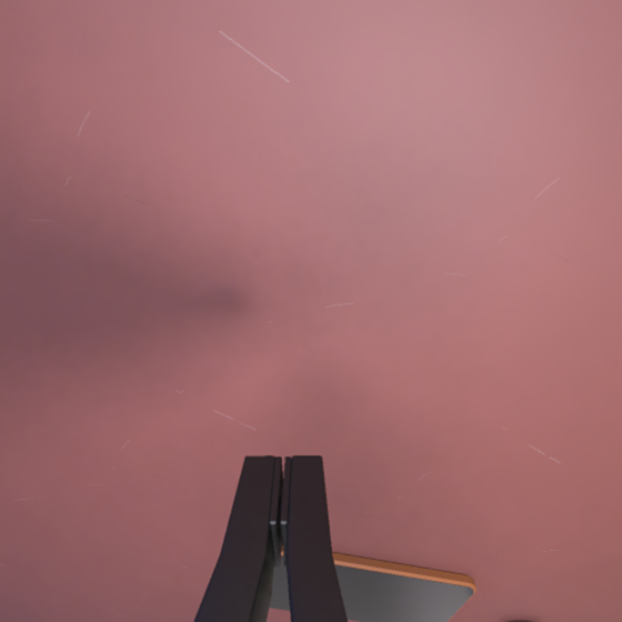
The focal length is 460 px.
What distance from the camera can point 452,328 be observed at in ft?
0.68

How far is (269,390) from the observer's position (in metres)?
0.23

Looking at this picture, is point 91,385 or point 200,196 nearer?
point 200,196

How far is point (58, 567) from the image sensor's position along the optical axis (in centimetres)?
32.9

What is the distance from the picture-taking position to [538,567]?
314 millimetres

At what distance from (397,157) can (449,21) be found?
43mm

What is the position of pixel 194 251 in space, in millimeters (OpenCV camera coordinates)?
(-48, -24, 189)

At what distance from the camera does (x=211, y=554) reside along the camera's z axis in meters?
0.32

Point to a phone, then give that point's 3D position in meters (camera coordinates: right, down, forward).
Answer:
(389, 590), at (0.054, 0.194, 0.320)

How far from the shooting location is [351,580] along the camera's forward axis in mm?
314

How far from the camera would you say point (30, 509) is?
291 millimetres

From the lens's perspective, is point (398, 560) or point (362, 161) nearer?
point (362, 161)

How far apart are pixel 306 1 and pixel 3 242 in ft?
0.49

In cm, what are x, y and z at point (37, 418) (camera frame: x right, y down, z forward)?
(-14.6, 5.7, 24.5)

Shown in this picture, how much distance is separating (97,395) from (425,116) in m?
0.20

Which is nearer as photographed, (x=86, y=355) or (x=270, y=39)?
(x=270, y=39)

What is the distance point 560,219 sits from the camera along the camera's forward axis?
0.18 meters

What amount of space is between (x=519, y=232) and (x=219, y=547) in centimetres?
27.0
